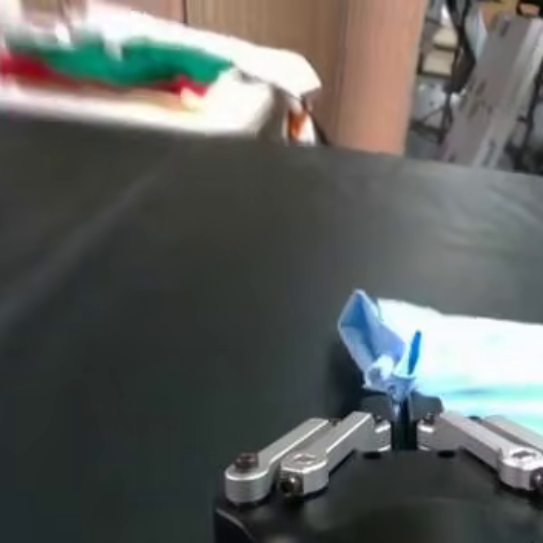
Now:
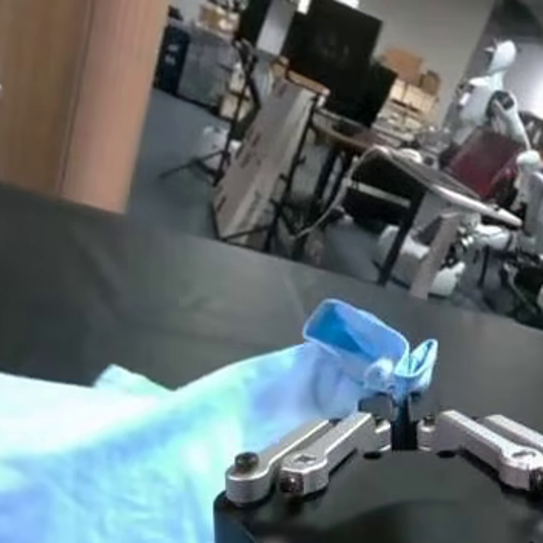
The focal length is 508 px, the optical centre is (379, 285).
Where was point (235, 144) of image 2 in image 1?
[455, 97]
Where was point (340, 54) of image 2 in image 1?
out of view
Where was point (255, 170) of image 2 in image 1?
[486, 118]
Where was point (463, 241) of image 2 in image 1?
out of view
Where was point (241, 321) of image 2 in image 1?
out of view
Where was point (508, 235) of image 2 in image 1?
out of view
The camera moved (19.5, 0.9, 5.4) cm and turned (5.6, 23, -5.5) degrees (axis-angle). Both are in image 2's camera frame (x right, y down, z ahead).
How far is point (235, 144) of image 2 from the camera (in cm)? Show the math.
Same point in image 1: (455, 97)
Lens distortion: small
With the camera's turn undone = (455, 97) rotated by (-5.6, -23, 5.5) degrees = (264, 148)
Shift in x = 264 - 235 = 29 px
Pixels from centre = 264 - 379 = -115 px
Depth = (focal length · move right - pixels from centre · move ahead) / shift = (508 · 19.5 - (-115) · 5.4) / 29 = (9906 - (-621)) / 29 = 10527 / 29 = 363.0 cm
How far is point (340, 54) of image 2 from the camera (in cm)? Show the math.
Same point in image 1: out of view, so can't triangulate
Depth ≈ 207.3 cm
